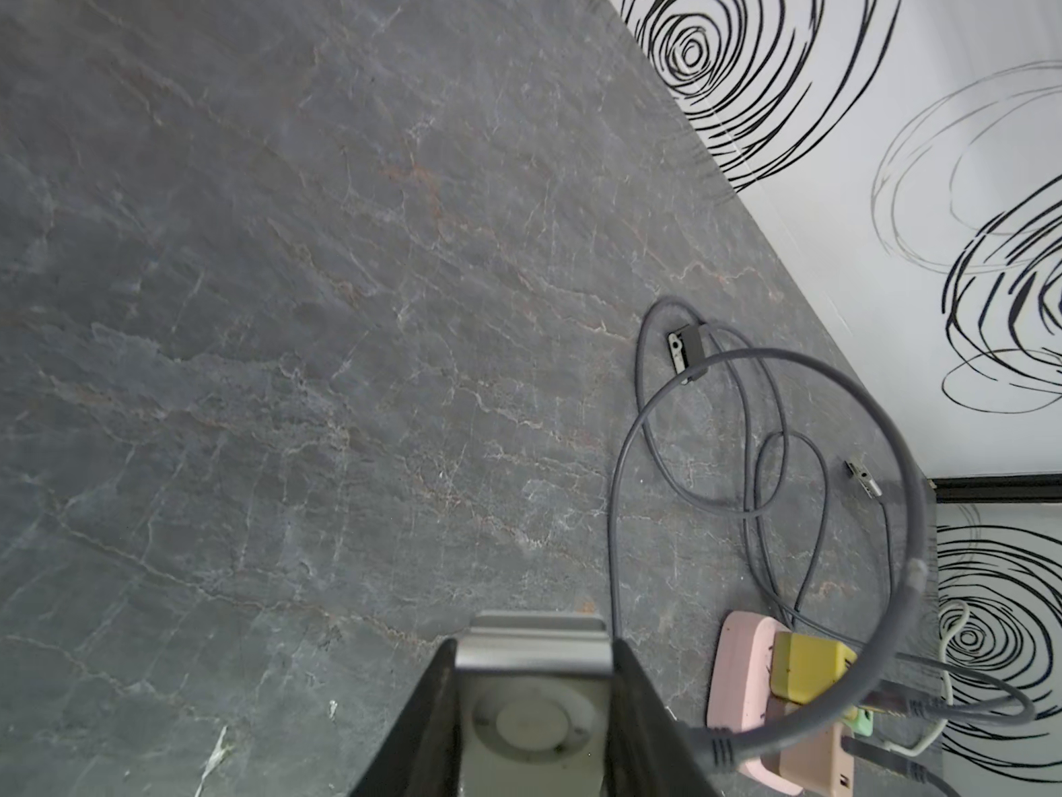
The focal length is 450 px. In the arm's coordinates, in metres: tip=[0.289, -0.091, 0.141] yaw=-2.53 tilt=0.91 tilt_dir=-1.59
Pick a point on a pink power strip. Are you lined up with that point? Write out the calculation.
Pink power strip: pixel (743, 664)
Where the gripper would land if it went straight down: (349, 578)
Error right in the image ≈ 0.264 m
Error up in the image ≈ -0.073 m
Image right, in the arm's axes = (cos(yaw), sin(yaw)) = (cos(-2.53), sin(-2.53)) = (-0.819, -0.574)
Image up, in the arm's axes = (-sin(yaw), cos(yaw)) = (0.574, -0.819)
Move = error right × image right + error up × image up = 0.264 × (-0.819, -0.574) + (-0.073) × (0.574, -0.819) = (-0.258, -0.092) m
New position = tip + move = (0.289, -0.091) + (-0.258, -0.092) = (0.031, -0.183) m
Length of the move = √((-0.258)² + (-0.092)²) = 0.274 m
Lined up (within 0.02 m)? 0.274 ≥ 0.02, so no
